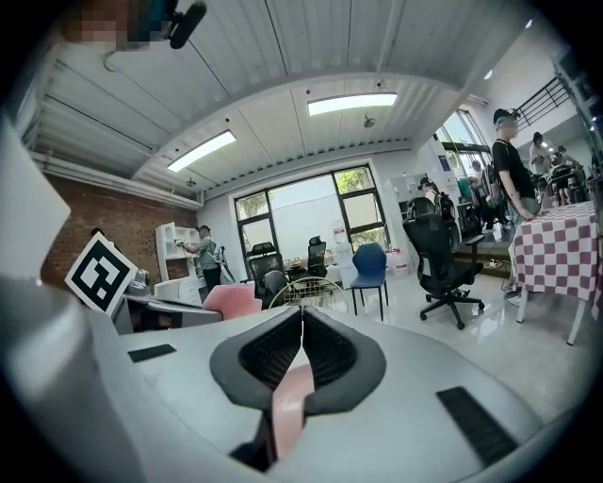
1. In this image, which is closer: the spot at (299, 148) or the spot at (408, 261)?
The spot at (408, 261)
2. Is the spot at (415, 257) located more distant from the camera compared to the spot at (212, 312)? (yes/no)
Yes
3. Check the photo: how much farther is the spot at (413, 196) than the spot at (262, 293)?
1.2 feet
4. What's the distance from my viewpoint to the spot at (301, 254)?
10.6 feet
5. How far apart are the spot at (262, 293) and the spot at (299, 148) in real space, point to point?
9.0 feet
